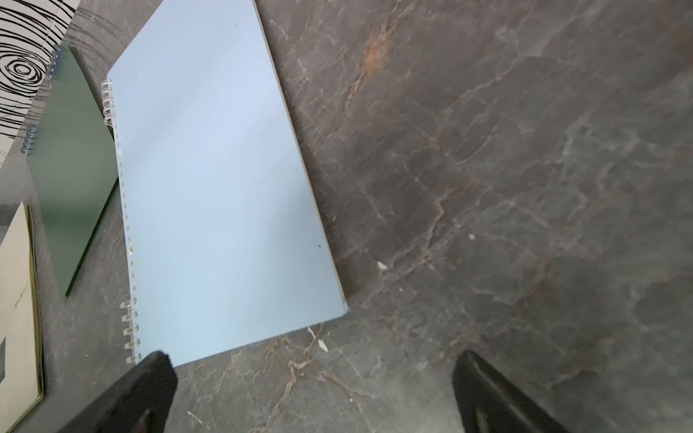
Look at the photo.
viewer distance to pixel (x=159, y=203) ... 8.4 inches
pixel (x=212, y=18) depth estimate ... 7.6 inches
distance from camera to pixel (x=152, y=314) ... 8.3 inches
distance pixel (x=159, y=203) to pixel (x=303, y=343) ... 6.2 inches
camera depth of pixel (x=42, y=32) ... 14.8 inches
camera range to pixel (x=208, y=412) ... 7.0 inches
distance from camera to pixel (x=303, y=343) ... 5.8 inches
